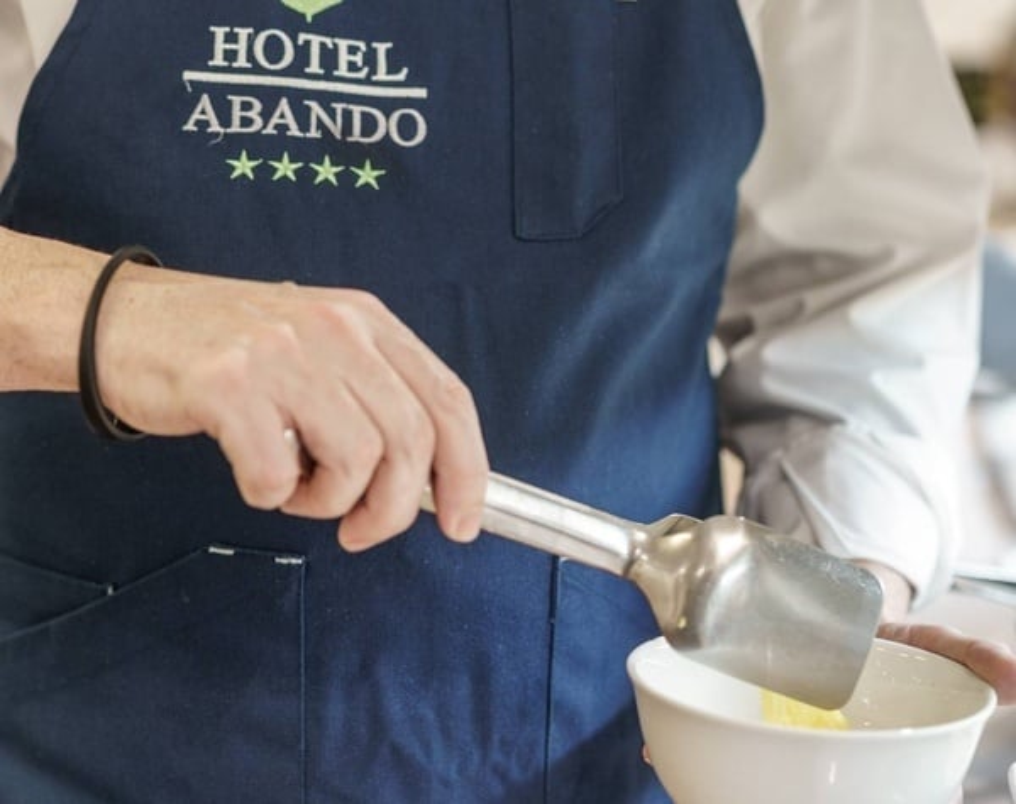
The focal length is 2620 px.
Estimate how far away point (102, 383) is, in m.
0.947
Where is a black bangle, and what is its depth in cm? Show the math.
Location: (87, 349)
Endpoints: (97, 434), (115, 251)
Span in the image = √((115 - 97)² + (434 - 251)²) = 184 px
True span ≈ 6.7 cm
Distance = focal length · true span / span in the image = 2620 · 6.7 / 184 = 95.4 cm
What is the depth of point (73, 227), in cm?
113.1
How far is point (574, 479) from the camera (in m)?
1.169
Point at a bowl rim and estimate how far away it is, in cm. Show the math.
Location: (820, 732)
Endpoints: (637, 691), (989, 715)
Span in the image = √((989 - 637)² + (715 - 691)²) = 353 px
True span ≈ 13.3 cm
Distance = focal length · true span / span in the image = 2620 · 13.3 / 353 = 98.7 cm
